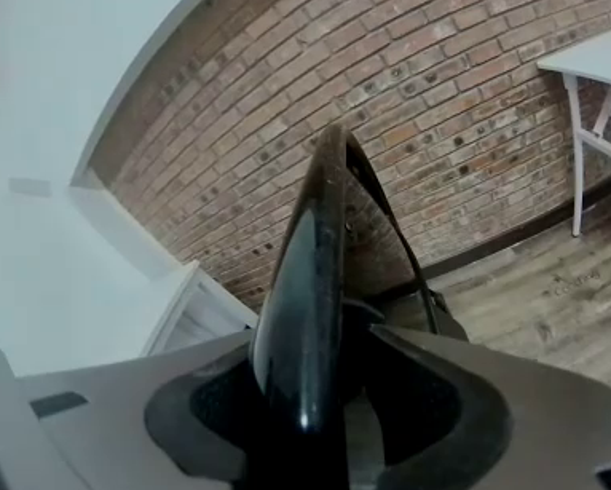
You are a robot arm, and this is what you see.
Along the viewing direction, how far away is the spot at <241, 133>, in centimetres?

Approximately 76.2cm.

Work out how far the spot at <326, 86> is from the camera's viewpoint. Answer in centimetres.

61.7cm, roughly.

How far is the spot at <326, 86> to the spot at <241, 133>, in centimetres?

approx 33.1cm

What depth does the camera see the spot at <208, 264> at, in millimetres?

It's about 1278mm away.

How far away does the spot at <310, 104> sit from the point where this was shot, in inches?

Somewhere near 26.0in.

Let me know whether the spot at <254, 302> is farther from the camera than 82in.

no

